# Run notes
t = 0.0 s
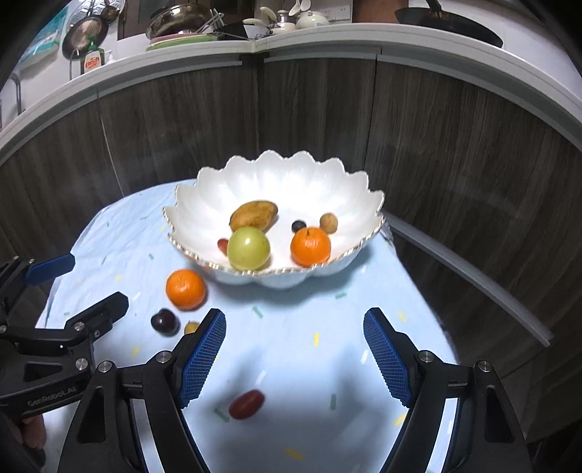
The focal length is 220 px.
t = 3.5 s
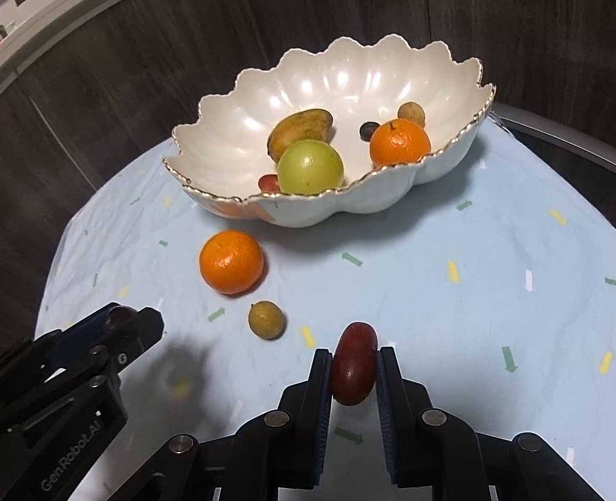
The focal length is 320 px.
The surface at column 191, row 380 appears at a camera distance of 7.5 inches.
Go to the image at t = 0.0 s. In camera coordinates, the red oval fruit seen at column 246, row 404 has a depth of 5.6 inches.
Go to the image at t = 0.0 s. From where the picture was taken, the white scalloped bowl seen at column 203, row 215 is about 12.4 inches away.
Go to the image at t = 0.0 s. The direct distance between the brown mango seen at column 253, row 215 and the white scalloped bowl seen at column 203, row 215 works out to 3.7 inches.
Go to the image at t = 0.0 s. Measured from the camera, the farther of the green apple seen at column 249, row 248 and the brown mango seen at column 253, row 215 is the brown mango.
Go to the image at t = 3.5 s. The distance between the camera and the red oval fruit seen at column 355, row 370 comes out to 4.1 inches.
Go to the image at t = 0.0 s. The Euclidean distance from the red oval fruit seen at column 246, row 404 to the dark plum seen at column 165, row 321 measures 4.5 inches.
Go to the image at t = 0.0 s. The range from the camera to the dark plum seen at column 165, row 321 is 7.4 inches.
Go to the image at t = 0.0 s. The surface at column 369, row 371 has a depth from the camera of 6.8 inches.
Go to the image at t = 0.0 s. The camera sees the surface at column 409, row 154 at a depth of 13.5 inches.
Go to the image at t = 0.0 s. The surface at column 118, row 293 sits 4.4 inches from the camera.
